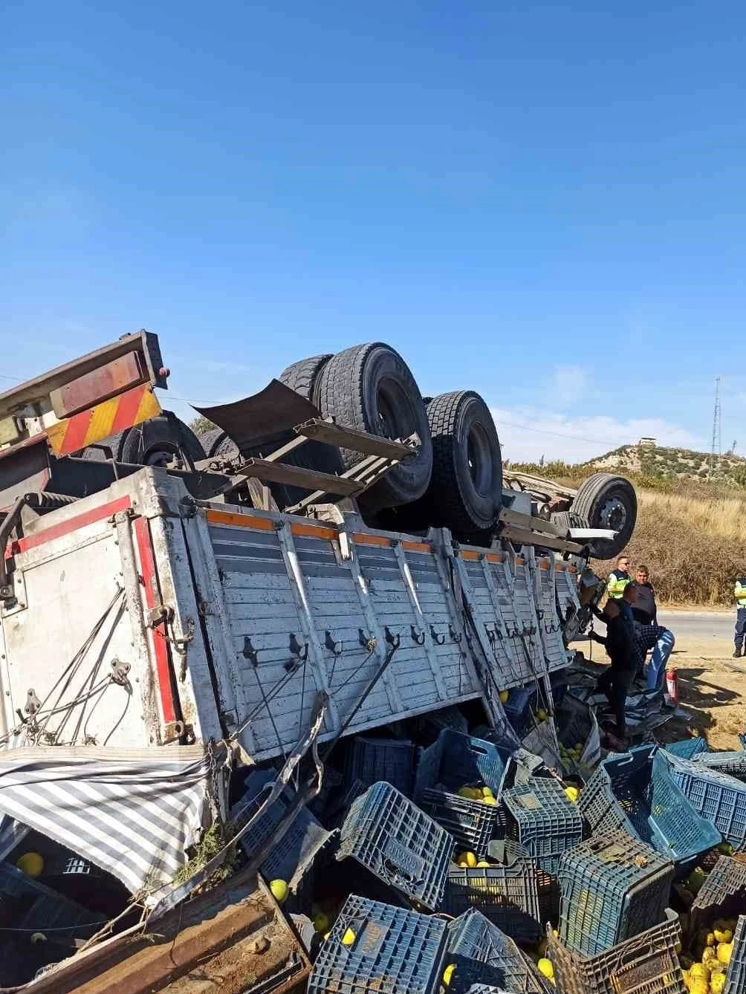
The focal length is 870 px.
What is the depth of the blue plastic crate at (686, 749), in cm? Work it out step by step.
Edge pixels: (667, 752), (707, 742)
Physical size ~ 31.7 cm
Size in pixels = sqrt((707 - 667)**2 + (752 - 742)**2) = 41 px
Depth = focal length * physical size / size in pixels = 870 * 31.7 / 41 = 672.7 cm
